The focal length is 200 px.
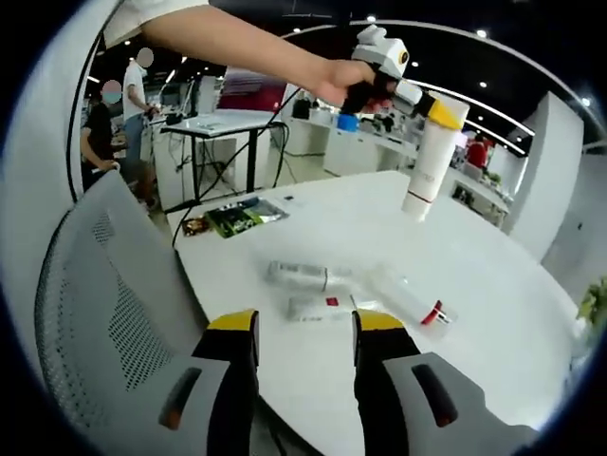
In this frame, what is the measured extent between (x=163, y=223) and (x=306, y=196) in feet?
4.887

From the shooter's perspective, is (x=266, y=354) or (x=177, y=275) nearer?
(x=266, y=354)

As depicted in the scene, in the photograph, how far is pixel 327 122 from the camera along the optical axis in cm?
310.7

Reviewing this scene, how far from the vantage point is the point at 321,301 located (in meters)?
0.236

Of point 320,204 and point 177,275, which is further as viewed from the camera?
point 320,204

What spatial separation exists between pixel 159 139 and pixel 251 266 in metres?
1.614

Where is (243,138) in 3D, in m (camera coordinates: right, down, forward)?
(-0.600, -0.835, 1.750)

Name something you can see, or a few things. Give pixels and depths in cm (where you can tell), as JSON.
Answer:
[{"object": "small white tube", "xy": [321, 308], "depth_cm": 22.9}, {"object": "silver bottle", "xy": [298, 275], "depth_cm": 27.1}, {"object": "red cap", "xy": [433, 313], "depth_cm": 22.6}, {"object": "white table", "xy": [494, 285]}]

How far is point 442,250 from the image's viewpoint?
437mm

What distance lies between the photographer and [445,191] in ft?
6.288

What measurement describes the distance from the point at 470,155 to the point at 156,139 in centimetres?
500.1

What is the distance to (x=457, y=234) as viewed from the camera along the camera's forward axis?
0.540 meters

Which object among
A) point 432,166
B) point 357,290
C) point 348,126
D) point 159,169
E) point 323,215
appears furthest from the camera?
point 348,126

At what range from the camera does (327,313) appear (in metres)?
0.229

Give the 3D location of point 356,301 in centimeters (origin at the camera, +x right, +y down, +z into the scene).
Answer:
(6.6, 10.0, 24.4)

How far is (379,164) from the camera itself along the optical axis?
2937mm

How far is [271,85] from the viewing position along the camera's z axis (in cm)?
50.5

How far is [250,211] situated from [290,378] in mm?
343
